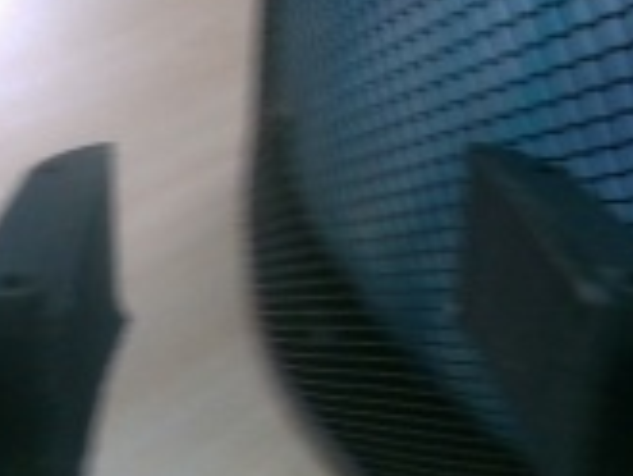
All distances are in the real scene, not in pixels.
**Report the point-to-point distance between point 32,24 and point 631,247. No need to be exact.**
Around 254 mm.

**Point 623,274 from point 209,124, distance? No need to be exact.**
Around 209 mm.

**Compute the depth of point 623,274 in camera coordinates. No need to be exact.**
Around 78 mm.

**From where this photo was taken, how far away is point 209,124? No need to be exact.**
Around 273 mm.

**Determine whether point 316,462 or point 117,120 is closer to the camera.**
Point 316,462.

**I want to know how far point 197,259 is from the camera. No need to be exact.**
Around 241 mm.

